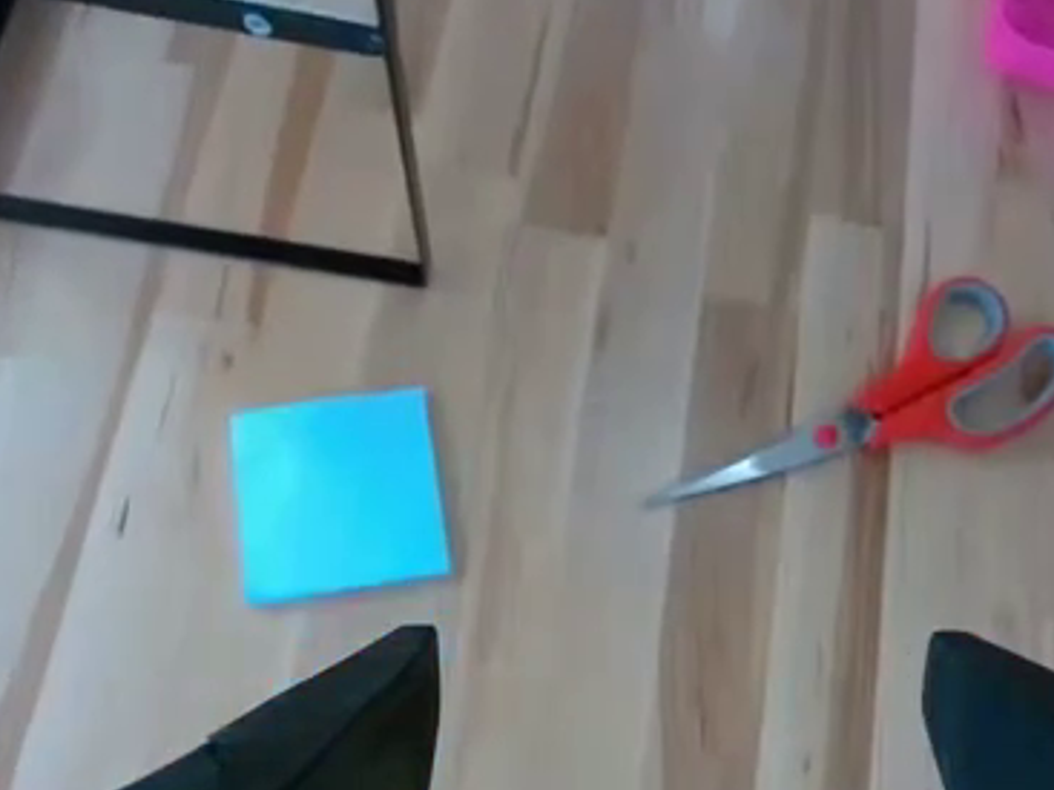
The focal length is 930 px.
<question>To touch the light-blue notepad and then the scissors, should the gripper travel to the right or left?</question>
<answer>right</answer>
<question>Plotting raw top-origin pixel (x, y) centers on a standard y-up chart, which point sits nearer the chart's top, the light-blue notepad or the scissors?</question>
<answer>the light-blue notepad</answer>
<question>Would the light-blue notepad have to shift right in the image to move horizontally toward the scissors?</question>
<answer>yes</answer>
